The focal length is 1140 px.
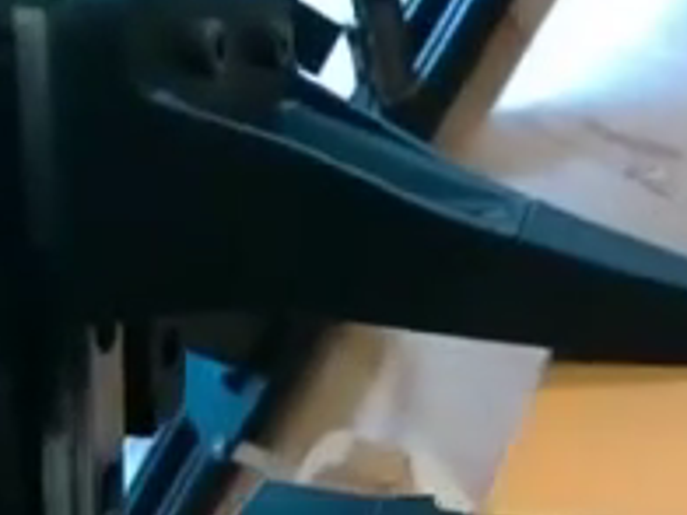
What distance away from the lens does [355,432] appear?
54.9 cm

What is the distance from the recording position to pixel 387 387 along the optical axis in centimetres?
54.5

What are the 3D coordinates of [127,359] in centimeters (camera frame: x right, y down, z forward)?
(-2.7, 1.3, 15.2)

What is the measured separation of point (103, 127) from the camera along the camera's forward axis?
12.8 cm

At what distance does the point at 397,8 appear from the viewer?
61.2 cm

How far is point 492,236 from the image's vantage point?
0.127 metres

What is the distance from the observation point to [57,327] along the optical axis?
139mm

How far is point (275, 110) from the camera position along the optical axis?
0.449 feet

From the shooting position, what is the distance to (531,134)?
0.554 metres

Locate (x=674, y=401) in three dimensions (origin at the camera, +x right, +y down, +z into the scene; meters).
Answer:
(0.035, 0.015, 0.116)

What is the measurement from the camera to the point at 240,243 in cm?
13.0

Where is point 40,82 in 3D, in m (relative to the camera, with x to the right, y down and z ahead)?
(-0.031, -0.018, 0.130)
